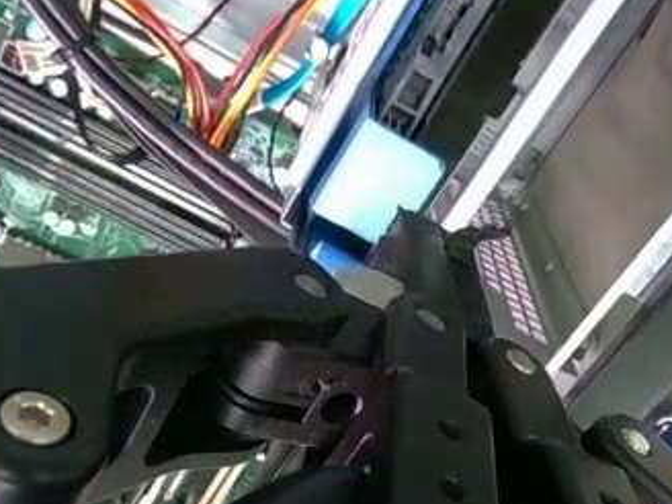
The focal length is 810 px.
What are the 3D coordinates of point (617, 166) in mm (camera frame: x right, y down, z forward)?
(96, -29, 275)

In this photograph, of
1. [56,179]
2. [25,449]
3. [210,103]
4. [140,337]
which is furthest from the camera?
[56,179]

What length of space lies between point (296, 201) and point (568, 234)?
12.2 centimetres

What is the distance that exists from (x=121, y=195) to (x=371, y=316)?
0.808 feet

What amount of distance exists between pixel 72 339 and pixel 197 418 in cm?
3.0

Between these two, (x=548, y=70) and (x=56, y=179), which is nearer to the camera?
(x=548, y=70)

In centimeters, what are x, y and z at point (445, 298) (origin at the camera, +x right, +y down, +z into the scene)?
(1.7, 0.7, 12.8)

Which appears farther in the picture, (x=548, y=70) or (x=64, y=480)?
(x=548, y=70)

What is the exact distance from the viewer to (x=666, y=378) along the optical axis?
0.629 ft

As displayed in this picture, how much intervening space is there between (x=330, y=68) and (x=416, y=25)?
6.2 centimetres

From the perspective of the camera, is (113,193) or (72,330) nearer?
(72,330)

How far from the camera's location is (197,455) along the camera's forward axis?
0.353 feet

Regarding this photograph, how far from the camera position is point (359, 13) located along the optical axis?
0.821 ft

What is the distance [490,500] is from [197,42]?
11.26 inches

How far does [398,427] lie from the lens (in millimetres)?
87

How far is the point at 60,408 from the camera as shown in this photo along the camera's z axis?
7.3cm

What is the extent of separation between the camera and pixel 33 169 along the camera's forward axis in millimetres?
341

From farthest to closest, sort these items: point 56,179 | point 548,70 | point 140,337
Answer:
point 56,179, point 548,70, point 140,337

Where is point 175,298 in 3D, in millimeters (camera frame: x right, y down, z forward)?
(-19, 6, 97)

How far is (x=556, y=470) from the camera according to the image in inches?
3.81

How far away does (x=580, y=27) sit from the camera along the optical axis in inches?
6.99

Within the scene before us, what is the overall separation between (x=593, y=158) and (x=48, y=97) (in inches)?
8.23

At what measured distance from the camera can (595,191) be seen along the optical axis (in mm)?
281
